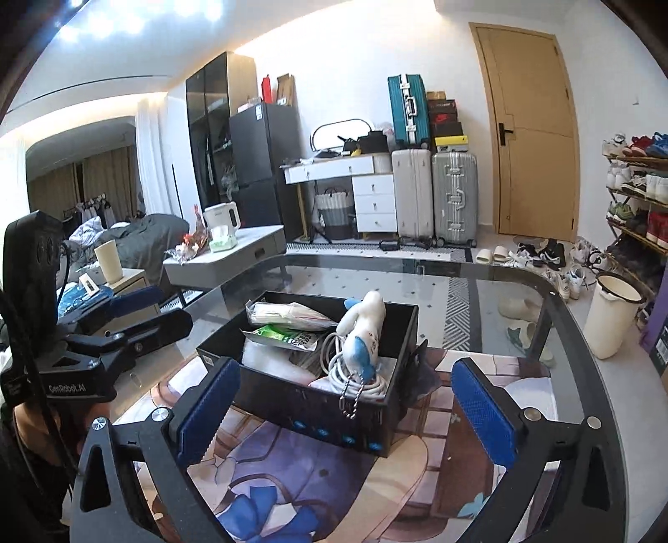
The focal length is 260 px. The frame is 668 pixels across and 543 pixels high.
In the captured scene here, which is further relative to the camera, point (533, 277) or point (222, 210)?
point (222, 210)

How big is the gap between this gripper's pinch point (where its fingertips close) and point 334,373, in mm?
62

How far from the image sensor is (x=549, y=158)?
151.7cm

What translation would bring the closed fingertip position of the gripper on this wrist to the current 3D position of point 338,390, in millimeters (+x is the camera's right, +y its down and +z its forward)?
(-7, 33, 37)

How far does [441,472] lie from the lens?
0.148 metres

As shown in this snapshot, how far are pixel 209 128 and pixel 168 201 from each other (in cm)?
132.3

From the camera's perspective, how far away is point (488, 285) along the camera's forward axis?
16.86 inches

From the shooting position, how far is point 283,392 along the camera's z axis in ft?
0.555

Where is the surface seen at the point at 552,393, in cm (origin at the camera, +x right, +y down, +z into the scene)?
(20.8, 10.5, 18.1)

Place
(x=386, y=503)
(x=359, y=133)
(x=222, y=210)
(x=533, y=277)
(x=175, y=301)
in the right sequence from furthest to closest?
(x=359, y=133), (x=175, y=301), (x=222, y=210), (x=533, y=277), (x=386, y=503)

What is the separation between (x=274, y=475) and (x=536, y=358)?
307 millimetres

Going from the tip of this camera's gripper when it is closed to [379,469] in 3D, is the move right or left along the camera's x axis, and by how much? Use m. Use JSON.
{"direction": "right", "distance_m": 0.024}

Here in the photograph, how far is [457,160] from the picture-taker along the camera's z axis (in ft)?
5.022

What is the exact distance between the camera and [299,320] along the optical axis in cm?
23.1

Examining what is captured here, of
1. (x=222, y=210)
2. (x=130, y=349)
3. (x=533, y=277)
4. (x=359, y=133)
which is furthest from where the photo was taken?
(x=359, y=133)

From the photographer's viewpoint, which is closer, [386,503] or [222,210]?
[386,503]

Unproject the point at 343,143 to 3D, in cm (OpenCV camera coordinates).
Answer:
(-3.2, -137.7, 213.0)

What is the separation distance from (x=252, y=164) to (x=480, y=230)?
226.8 cm

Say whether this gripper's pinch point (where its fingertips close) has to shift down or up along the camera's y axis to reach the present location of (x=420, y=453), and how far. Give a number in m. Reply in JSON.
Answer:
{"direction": "down", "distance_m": 0.093}

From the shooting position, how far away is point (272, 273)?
0.586 meters

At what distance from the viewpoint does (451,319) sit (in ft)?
1.151

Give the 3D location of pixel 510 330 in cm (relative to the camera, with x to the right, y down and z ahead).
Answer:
(23.3, 5.7, 30.8)

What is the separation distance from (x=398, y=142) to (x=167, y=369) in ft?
6.539

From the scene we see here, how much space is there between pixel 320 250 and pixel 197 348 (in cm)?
195.2

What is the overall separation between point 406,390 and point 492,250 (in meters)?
1.836

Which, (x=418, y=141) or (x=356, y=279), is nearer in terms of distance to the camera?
(x=356, y=279)

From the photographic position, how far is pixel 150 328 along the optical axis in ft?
0.412
